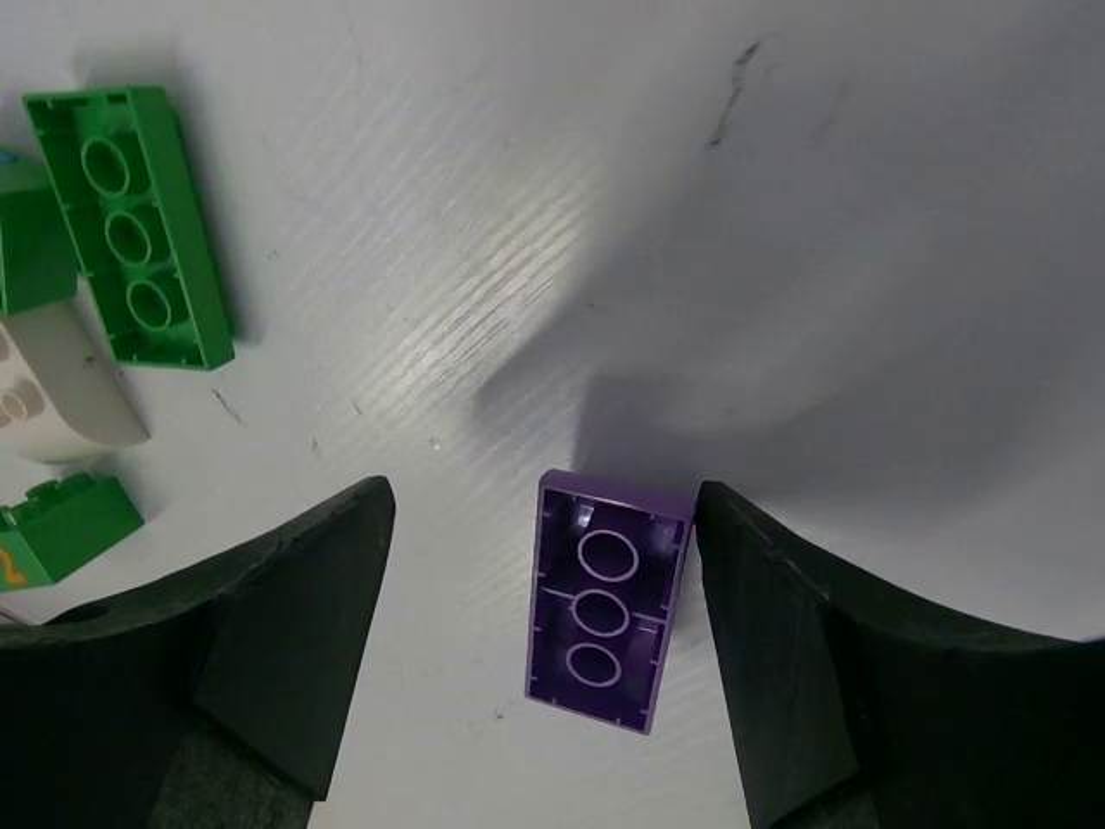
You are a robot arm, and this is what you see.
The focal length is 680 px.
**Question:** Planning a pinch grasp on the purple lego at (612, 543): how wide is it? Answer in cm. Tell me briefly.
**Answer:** For the purple lego at (612, 543), the width is 3.1 cm.

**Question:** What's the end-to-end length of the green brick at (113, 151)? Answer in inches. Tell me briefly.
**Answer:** The real-world length of the green brick at (113, 151) comes to approximately 2.5 in.

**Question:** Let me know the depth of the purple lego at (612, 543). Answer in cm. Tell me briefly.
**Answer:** The camera is separated from the purple lego at (612, 543) by 14.3 cm.

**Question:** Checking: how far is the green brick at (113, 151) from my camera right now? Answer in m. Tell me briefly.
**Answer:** The green brick at (113, 151) appears at a camera distance of 0.154 m.

